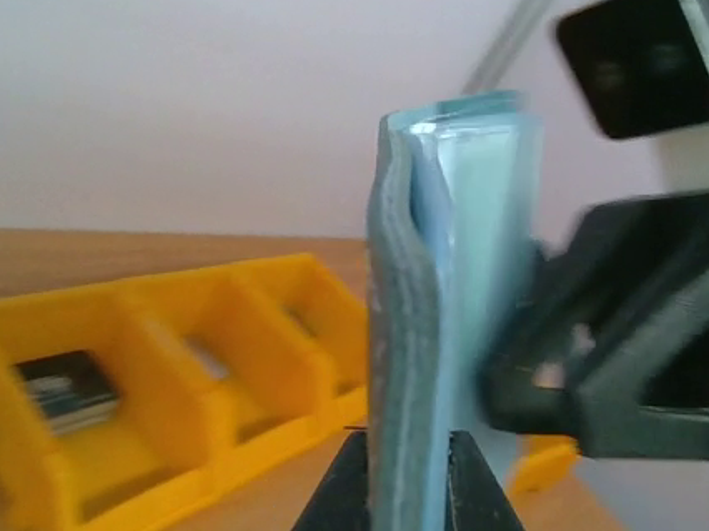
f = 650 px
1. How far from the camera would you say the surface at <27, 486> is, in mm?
Roughly 402 mm.
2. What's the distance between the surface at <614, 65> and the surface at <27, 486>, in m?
About 0.396 m.
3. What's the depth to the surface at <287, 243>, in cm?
Roughly 87.7 cm.
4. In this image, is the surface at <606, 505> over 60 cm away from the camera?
yes
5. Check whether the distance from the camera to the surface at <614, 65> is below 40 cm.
yes
